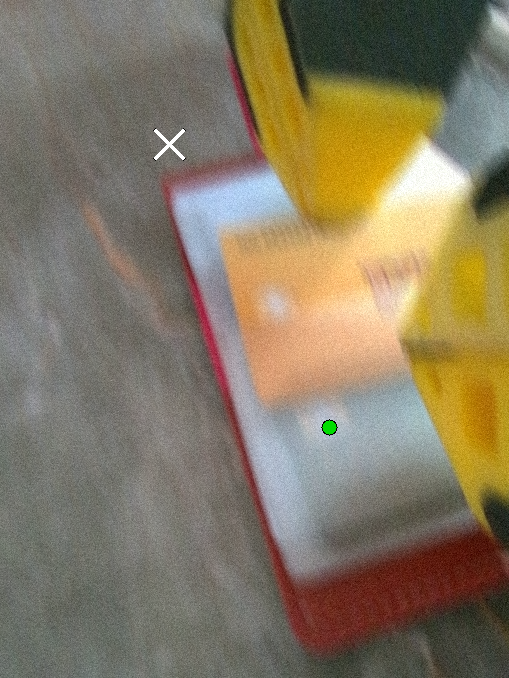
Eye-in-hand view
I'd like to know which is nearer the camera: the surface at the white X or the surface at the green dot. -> The surface at the green dot
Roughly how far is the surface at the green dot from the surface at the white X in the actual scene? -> 16.4 cm
